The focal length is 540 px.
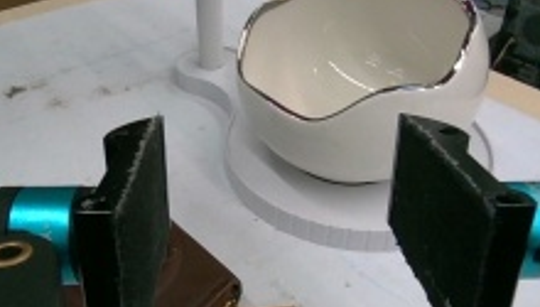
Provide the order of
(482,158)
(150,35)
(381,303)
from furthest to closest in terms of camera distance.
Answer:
(150,35)
(482,158)
(381,303)

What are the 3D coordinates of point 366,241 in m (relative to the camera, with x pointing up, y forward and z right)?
(-0.047, 0.283, 0.051)

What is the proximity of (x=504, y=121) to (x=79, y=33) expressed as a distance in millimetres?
377

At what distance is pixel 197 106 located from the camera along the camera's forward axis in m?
0.40

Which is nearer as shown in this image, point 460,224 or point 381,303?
point 460,224

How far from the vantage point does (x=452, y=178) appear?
90 mm

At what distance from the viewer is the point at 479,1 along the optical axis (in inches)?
91.84

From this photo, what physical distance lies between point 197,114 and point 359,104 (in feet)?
0.57

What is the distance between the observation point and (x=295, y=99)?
33.8 cm

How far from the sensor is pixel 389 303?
25.8cm

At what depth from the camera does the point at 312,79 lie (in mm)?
347

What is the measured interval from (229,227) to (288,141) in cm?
6.2

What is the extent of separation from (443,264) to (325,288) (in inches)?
7.02

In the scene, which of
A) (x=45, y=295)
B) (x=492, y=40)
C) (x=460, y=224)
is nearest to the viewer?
(x=45, y=295)

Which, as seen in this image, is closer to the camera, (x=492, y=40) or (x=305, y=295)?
(x=305, y=295)

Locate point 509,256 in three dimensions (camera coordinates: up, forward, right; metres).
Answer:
(-0.015, 0.080, 0.035)

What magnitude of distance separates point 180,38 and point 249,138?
19.4 centimetres

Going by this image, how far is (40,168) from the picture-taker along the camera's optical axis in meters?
0.34

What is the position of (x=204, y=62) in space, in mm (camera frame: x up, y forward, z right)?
(70, 419, -51)

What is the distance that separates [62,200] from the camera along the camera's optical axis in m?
0.08

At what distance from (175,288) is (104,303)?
15.5cm

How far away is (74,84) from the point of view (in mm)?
425

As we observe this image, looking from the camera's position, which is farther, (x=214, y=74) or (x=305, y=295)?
(x=214, y=74)
